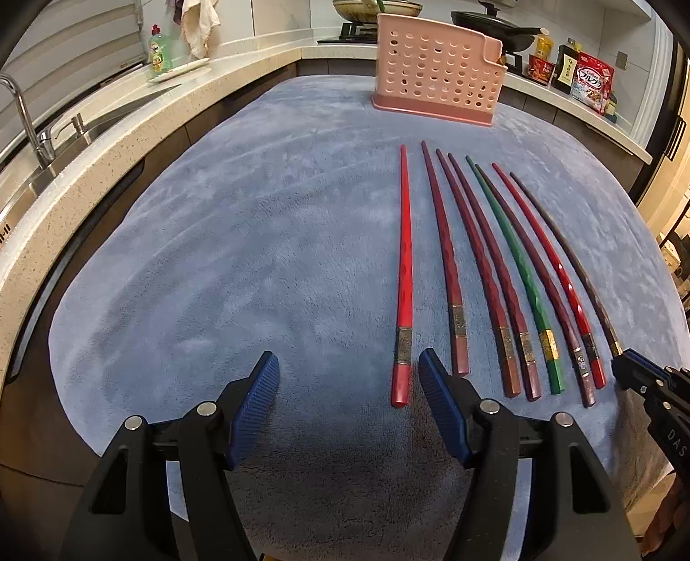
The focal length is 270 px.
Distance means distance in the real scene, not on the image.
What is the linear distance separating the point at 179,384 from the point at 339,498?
97 millimetres

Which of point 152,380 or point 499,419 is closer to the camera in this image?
point 499,419

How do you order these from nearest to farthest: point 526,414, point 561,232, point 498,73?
point 526,414, point 561,232, point 498,73

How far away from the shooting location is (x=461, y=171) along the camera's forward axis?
0.227 m

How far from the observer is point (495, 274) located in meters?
0.160

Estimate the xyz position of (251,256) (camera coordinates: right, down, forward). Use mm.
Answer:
(-58, -15, 164)

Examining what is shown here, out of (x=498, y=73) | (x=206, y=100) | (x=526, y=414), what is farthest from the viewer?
(x=206, y=100)

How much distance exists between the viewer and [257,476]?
0.094 metres

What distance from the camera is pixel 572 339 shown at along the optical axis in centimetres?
12.7

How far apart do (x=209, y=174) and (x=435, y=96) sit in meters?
0.301

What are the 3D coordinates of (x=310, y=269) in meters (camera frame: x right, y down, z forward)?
(-0.020, -0.006, 0.159)

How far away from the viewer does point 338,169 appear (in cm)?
22.0

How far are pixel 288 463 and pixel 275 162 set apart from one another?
23.1cm

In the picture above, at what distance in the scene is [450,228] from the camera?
183 mm

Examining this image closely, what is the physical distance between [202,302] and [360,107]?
1.057ft

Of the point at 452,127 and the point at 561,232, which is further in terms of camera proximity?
the point at 452,127

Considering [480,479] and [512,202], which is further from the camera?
[512,202]

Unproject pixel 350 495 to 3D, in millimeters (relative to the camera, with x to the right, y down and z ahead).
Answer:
(2, 93, 91)

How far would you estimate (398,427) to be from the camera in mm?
110

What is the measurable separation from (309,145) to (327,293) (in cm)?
17.4

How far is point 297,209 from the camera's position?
0.188m

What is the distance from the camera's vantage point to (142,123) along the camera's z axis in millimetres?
214

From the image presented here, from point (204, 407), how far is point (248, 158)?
0.232 meters
